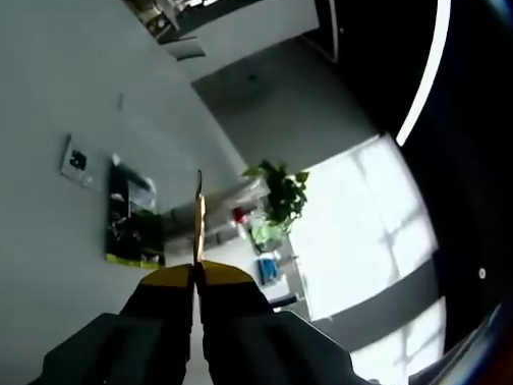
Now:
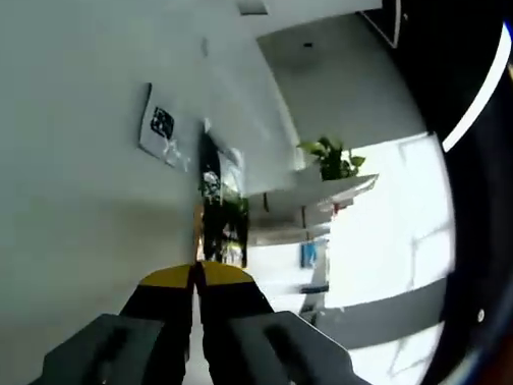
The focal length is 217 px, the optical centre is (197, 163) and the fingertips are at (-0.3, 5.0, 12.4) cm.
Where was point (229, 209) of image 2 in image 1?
[142, 224]
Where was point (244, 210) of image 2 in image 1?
[158, 225]
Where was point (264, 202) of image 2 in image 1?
[172, 216]
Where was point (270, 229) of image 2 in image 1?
[180, 237]
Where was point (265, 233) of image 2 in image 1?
[179, 242]
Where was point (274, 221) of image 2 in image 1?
[184, 231]
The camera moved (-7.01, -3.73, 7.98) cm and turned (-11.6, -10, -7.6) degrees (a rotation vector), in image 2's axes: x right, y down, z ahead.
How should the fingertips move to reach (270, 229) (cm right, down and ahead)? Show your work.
In image 1: (180, 237)
Lens distortion: too large to triangulate
Depth by eye ≈ 24.8 cm
Right of the camera ≈ 9.0 cm
Down from the camera ≈ 8.1 cm
From the fingertips = (right, down, depth) - fingertips = (9.0, 8.1, 24.8) - (-0.3, 5.0, 12.4) = (9.3, 3.1, 12.4) cm
Between the fingers? no
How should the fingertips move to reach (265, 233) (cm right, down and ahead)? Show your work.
In image 1: (179, 242)
Lens distortion: too large to triangulate
Depth by eye ≈ 25.4 cm
Right of the camera ≈ 8.6 cm
Down from the camera ≈ 8.8 cm
From the fingertips = (right, down, depth) - fingertips = (8.6, 8.8, 25.4) - (-0.3, 5.0, 12.4) = (8.9, 3.8, 13.0) cm
Between the fingers? no
